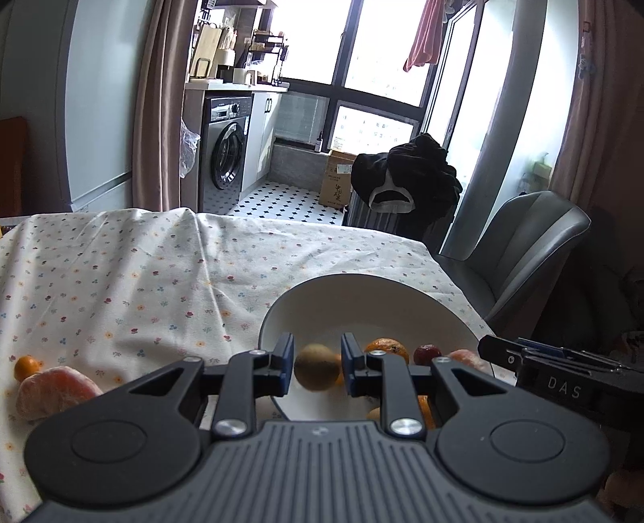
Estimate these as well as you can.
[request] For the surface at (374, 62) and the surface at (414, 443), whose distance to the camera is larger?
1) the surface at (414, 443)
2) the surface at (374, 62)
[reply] 2
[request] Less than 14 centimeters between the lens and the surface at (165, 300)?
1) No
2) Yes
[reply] 1
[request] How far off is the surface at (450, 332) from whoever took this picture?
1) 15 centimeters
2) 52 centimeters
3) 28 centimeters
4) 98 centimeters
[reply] 3
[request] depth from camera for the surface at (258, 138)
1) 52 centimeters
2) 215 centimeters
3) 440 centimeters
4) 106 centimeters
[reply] 2
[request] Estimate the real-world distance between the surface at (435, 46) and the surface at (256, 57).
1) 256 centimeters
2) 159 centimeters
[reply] 2
